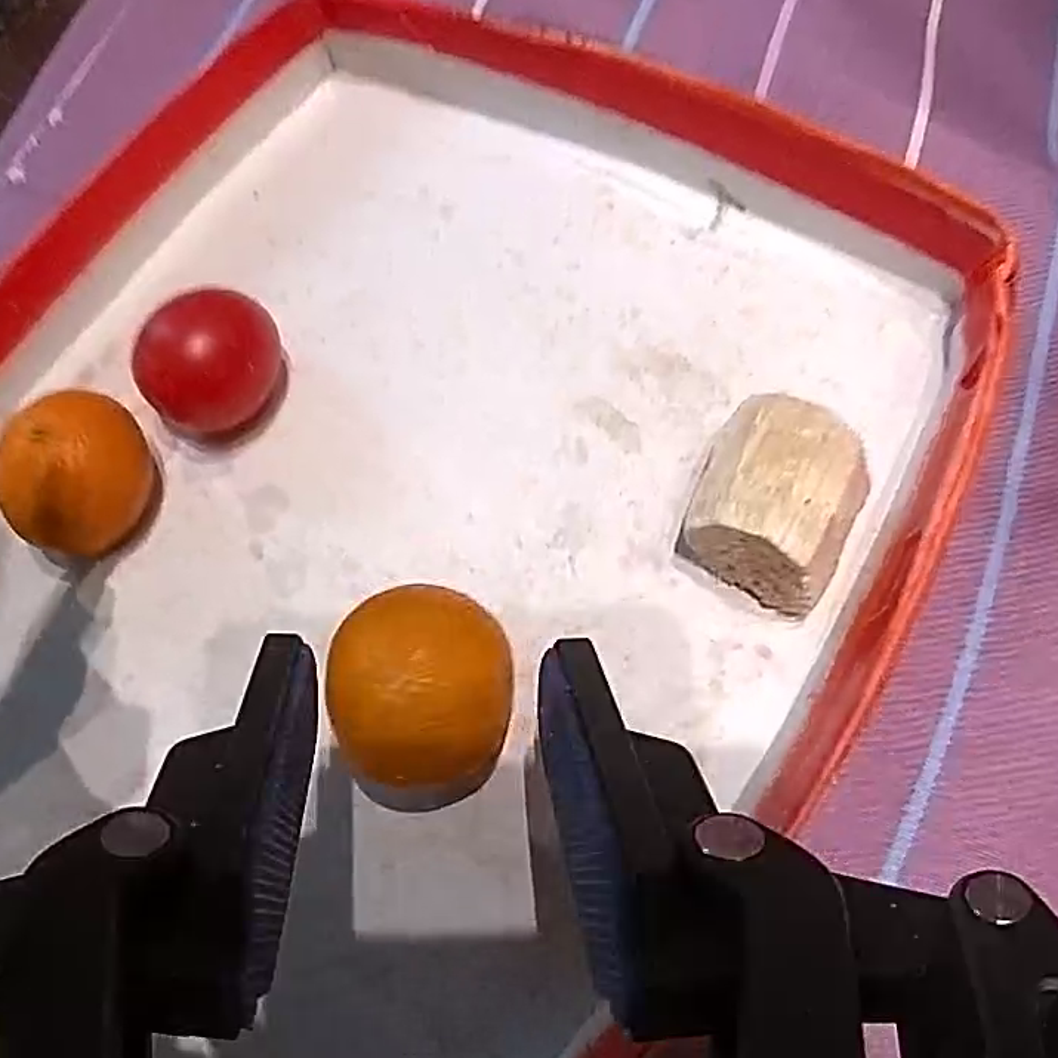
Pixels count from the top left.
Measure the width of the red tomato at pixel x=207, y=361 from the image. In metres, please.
0.032
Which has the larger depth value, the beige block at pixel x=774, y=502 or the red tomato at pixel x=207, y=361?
red tomato
